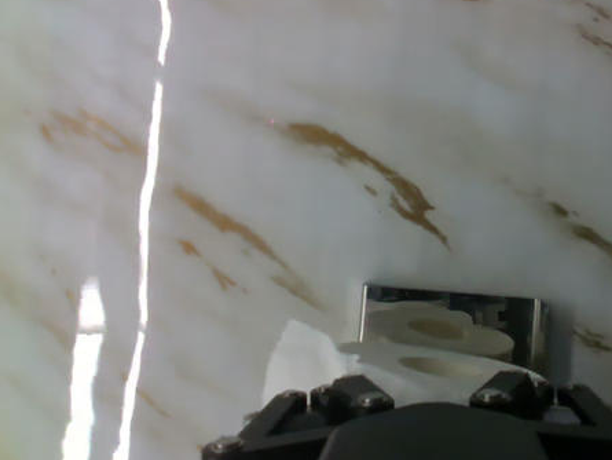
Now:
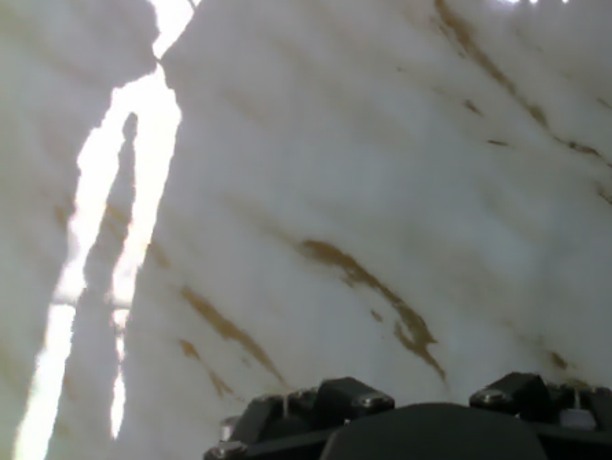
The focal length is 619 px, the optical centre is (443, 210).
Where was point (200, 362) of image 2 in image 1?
[201, 260]
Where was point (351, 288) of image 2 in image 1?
[342, 166]
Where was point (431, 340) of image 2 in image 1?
[428, 207]
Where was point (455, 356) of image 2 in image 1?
[455, 220]
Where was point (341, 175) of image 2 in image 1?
[319, 54]
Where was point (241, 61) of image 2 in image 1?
out of view
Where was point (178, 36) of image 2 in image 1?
out of view
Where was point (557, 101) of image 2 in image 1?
out of view
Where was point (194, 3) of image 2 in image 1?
out of view
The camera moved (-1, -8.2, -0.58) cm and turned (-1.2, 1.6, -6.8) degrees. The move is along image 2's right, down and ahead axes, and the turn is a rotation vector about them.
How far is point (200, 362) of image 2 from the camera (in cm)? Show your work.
In image 1: (201, 260)
Lens distortion: small
With the camera's turn undone = (201, 260) rotated by (1.2, -1.6, 6.8) degrees = (178, 217)
Disparity in y = 217 - 362 = -145 px
Pixels from centre = 217 - 210 = 7 px
Depth = (focal length × move down - pixels from centre × move ahead) / disparity = (619 × (-8.2) - 7 × (-0.58)) / (-145) = (-5075.8 - (-4.06)) / (-145) = -5071.74 / (-145) = 35.0 cm
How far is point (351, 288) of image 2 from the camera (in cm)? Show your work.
In image 1: (342, 166)
Lens distortion: small
With the camera's turn undone = (342, 166) rotated by (1.2, -1.6, 6.8) degrees = (331, 140)
Disparity in y = 140 - 288 = -148 px
Pixels from centre = 140 - 210 = -70 px
Depth = (focal length × move down - pixels from centre × move ahead) / disparity = (619 × (-8.2) - (-70) × (-0.58)) / (-148) = (-5075.8 - 40.6) / (-148) = -5116.4 / (-148) = 34.6 cm
